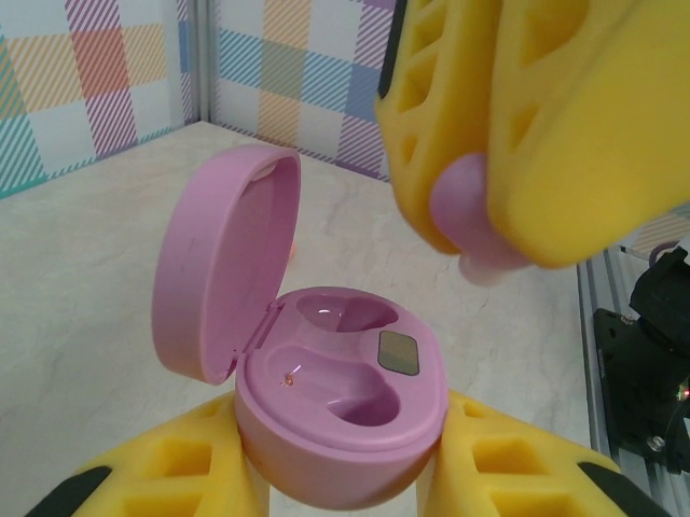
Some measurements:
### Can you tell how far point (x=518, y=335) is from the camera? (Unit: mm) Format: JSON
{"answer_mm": 474}

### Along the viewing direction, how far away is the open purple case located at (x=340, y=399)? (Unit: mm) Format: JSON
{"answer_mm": 75}

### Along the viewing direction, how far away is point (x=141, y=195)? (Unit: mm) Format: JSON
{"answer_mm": 577}

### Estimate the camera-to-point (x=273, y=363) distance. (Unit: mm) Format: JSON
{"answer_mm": 77}

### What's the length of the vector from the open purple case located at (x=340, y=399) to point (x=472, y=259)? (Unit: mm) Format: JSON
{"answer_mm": 34}

